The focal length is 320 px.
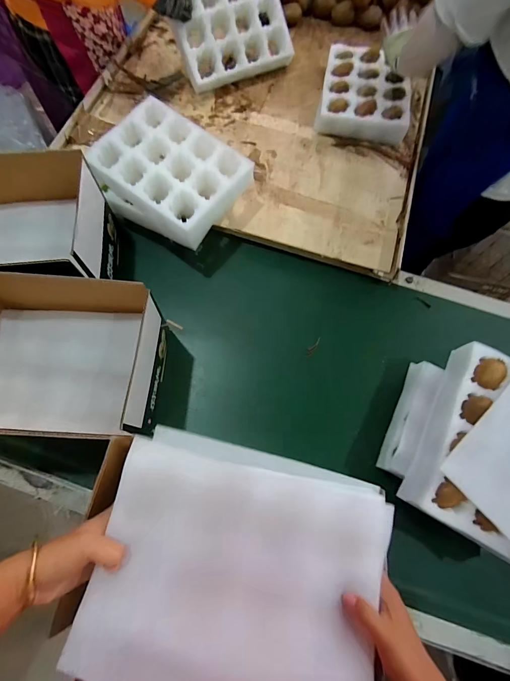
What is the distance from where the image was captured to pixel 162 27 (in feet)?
3.022

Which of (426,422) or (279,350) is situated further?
(279,350)

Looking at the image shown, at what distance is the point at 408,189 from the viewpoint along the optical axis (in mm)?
760

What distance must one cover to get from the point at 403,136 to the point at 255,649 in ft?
3.243

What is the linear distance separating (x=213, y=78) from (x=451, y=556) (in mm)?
1180

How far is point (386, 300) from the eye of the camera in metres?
0.728

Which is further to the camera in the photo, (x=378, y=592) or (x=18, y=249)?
(x=18, y=249)

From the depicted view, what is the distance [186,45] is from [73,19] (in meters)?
0.252

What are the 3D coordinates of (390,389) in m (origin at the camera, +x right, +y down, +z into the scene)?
(0.276, 0.099, 0.657)

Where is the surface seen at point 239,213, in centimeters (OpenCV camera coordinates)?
(-3.6, -29.0, 74.1)

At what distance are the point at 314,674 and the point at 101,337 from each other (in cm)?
53.1

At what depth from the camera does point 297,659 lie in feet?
0.982

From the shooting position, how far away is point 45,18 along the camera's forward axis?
72.2cm

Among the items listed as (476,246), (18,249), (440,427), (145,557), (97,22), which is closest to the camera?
(145,557)

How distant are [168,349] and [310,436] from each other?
13.34 inches

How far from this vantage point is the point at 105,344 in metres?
0.577

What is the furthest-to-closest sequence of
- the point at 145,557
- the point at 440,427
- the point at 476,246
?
the point at 476,246
the point at 440,427
the point at 145,557

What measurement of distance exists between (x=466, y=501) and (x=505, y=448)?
0.325 feet

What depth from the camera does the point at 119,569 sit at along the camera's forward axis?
12.79 inches

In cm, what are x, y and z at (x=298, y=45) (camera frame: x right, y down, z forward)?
(12.2, -83.4, 91.6)

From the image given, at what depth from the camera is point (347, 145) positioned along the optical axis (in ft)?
2.629

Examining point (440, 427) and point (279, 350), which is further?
point (279, 350)

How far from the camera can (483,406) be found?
0.514 metres
